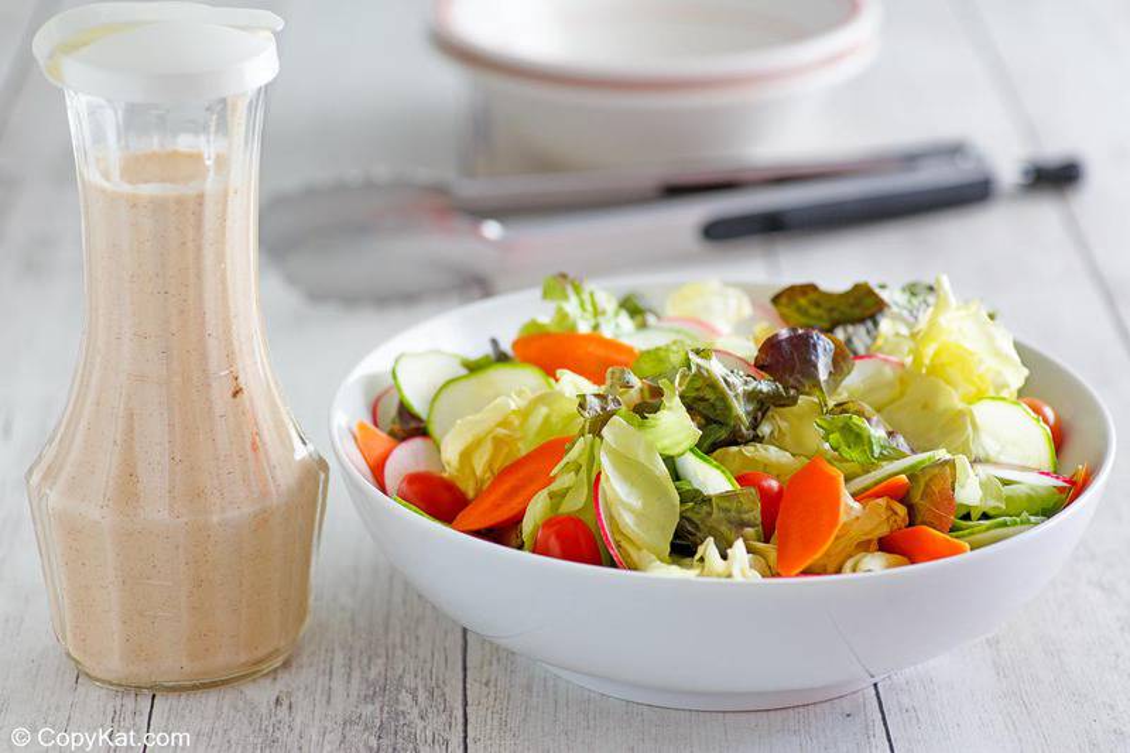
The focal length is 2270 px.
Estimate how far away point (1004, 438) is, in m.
0.734
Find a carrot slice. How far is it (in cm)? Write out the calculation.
Location: (513, 488)
Edge pixels: (456, 530), (571, 437)
Size in pixels = √((571 − 456)² + (530 − 437)²) = 148 px
Actual size ≈ 4.6 cm
Depth = focal length × actual size ÷ size in pixels = 2270 × 4.6 ÷ 148 = 70.6 cm
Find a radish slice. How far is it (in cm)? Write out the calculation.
Location: (605, 524)
Edge pixels: (593, 479), (620, 568)
Size in pixels = √((620 − 593)² + (568 − 479)²) = 93 px
Actual size ≈ 2.7 cm
Depth = focal length × actual size ÷ size in pixels = 2270 × 2.7 ÷ 93 = 65.9 cm
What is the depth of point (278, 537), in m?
0.708
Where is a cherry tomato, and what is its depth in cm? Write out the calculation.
Location: (568, 540)
Edge pixels: (538, 530), (599, 551)
Size in pixels = √((599 − 538)² + (551 − 530)²) = 65 px
Actual size ≈ 1.9 cm
Depth = focal length × actual size ÷ size in pixels = 2270 × 1.9 ÷ 65 = 66.4 cm
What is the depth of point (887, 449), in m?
0.698
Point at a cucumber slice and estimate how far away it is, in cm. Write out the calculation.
Location: (480, 393)
Edge pixels: (428, 416), (537, 368)
Size in pixels = √((537 − 428)² + (416 − 368)²) = 119 px
Actual size ≈ 4.0 cm
Depth = focal length × actual size ÷ size in pixels = 2270 × 4.0 ÷ 119 = 76.3 cm
